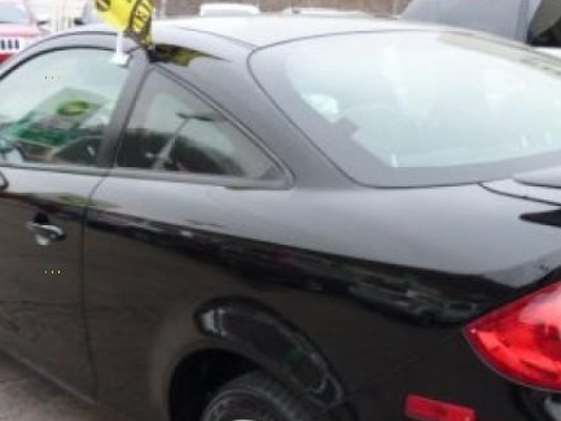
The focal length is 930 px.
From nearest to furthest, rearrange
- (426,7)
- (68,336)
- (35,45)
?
1. (68,336)
2. (35,45)
3. (426,7)

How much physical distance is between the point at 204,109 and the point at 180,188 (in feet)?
0.79

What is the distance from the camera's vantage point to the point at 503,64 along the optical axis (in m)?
3.15

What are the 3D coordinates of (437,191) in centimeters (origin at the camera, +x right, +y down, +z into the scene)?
(37, -5, 219)

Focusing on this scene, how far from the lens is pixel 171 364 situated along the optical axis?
105 inches

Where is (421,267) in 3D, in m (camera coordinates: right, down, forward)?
(0.31, 0.12, 1.98)

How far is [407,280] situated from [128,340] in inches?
45.3

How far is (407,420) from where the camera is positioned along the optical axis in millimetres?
1975

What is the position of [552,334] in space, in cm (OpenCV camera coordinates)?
(55, 25, 180)

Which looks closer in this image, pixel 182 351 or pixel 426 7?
pixel 182 351

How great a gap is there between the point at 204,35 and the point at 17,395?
187cm

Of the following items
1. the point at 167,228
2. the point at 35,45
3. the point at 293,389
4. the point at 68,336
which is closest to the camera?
the point at 293,389

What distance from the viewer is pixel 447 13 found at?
30.7 feet

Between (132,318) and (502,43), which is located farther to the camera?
(502,43)

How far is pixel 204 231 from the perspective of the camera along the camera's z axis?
2.52 metres

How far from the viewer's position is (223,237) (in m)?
2.46

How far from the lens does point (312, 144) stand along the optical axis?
7.97ft

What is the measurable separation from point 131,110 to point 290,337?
3.67ft

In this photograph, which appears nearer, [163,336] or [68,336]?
[163,336]

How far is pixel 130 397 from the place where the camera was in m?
2.94

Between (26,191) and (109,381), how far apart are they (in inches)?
29.7

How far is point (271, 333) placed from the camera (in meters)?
2.29

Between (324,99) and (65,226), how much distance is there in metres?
0.99
